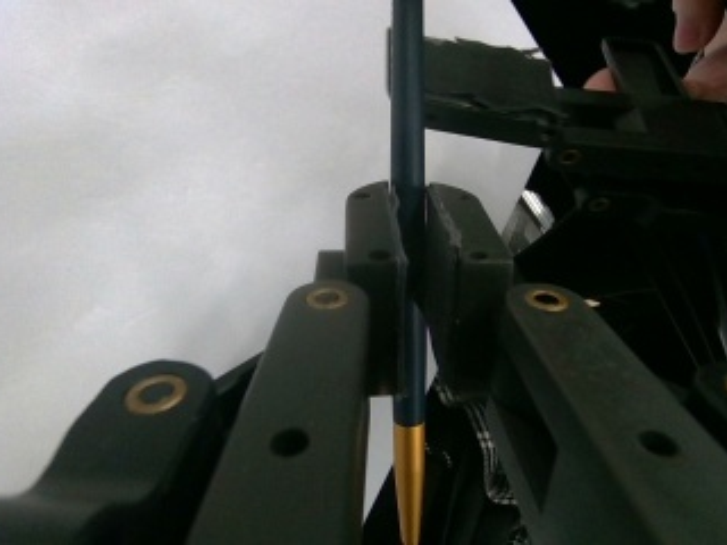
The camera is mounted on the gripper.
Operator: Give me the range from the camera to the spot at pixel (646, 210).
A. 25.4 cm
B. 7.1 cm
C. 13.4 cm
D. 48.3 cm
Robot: C. 13.4 cm
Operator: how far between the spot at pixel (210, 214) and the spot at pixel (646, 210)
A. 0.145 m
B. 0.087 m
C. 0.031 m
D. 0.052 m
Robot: A. 0.145 m
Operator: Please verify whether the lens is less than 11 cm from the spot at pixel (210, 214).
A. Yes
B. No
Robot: B. No
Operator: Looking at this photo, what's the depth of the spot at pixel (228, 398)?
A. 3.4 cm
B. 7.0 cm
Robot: B. 7.0 cm
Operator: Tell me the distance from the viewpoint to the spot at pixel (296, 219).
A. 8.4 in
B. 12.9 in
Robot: A. 8.4 in
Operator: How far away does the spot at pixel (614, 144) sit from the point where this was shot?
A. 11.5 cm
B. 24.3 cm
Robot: A. 11.5 cm
